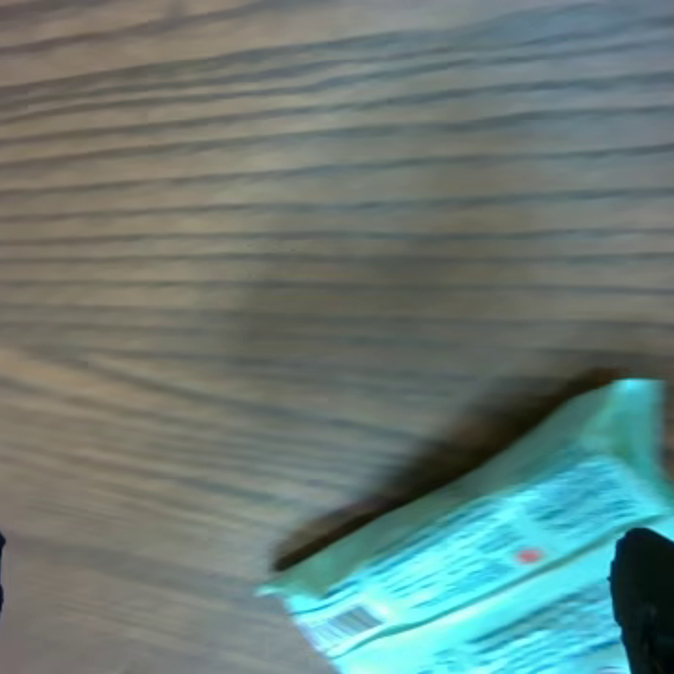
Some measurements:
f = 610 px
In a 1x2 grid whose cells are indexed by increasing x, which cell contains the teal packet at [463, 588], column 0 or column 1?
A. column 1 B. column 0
A
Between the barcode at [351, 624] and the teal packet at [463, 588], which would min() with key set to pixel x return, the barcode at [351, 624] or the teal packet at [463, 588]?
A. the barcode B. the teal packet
A
